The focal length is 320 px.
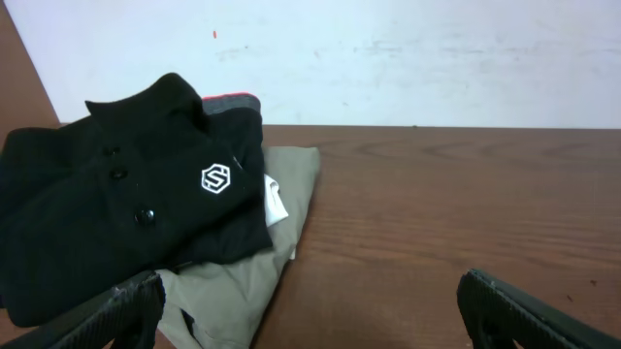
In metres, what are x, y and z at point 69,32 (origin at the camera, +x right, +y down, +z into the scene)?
(-0.436, -0.256, 0.559)

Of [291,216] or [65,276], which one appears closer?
[65,276]

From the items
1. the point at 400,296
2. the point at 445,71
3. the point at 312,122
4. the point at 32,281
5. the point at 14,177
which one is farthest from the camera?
the point at 312,122

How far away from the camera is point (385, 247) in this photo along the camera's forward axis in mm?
336

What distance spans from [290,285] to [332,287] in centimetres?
3.9

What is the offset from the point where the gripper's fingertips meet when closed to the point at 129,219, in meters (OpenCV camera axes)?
(-0.118, -0.005, 0.109)

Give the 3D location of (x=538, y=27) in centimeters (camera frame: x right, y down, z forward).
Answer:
(36.4, -23.9, 50.4)

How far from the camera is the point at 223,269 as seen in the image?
0.26 metres

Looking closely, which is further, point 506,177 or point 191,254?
point 506,177

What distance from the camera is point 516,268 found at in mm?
311

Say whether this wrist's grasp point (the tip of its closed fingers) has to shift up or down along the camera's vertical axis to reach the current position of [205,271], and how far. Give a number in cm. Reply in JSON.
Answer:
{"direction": "down", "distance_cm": 4.3}

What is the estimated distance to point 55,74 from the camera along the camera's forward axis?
1.971 ft

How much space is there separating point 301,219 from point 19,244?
0.708 feet

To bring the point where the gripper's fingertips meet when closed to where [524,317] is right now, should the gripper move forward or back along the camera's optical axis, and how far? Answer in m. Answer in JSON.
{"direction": "back", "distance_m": 0.028}

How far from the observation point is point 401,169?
1.555 ft

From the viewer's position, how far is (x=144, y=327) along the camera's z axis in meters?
0.09

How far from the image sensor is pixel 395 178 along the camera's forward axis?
45.1 centimetres

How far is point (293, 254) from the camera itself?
0.32 metres

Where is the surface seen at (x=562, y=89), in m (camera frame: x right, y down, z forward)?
(0.442, -0.152, 0.552)

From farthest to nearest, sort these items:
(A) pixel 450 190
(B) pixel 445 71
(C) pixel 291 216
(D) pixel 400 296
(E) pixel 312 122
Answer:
(E) pixel 312 122
(B) pixel 445 71
(A) pixel 450 190
(C) pixel 291 216
(D) pixel 400 296

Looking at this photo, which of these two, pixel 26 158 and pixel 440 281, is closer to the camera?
pixel 26 158

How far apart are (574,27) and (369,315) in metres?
0.57

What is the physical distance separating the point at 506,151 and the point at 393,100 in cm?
20.9

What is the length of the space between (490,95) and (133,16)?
64.4cm

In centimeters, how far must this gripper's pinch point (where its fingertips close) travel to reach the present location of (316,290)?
20.8

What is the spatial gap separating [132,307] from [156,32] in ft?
1.95

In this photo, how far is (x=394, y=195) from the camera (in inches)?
16.46
